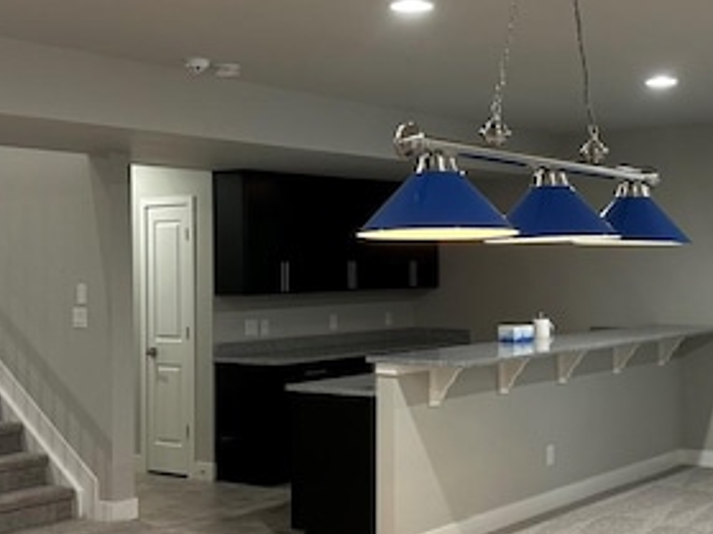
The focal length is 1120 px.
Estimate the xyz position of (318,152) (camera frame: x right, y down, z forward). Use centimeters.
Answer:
(-23, -70, 683)

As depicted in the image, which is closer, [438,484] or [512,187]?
[438,484]

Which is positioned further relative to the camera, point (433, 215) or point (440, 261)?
point (440, 261)

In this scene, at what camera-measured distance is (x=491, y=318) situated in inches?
368

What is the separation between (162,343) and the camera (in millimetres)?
8511

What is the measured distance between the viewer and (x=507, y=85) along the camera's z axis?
20.6 ft

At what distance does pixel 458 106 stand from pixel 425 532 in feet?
9.15

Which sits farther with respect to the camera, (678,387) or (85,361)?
(678,387)

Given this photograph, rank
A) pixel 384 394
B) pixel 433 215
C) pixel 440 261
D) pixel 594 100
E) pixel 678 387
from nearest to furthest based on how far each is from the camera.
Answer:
pixel 433 215 → pixel 384 394 → pixel 594 100 → pixel 678 387 → pixel 440 261

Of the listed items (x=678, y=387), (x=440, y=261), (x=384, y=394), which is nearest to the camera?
(x=384, y=394)

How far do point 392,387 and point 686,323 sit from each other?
11.5 ft

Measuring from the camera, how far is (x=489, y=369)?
20.4 ft

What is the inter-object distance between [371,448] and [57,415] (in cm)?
240

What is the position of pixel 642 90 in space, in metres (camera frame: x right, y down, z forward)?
(1.71, -1.05, 6.53)

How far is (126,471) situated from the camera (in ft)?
22.5

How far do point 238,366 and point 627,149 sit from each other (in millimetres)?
3375

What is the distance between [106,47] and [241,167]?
252cm

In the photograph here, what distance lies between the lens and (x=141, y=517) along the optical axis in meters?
6.91

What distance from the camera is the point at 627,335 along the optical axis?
740 centimetres

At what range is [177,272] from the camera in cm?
840

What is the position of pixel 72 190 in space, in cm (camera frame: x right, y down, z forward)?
(-174, -48, 705)

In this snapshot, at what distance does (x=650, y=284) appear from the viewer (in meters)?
8.43

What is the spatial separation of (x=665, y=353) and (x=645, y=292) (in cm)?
67
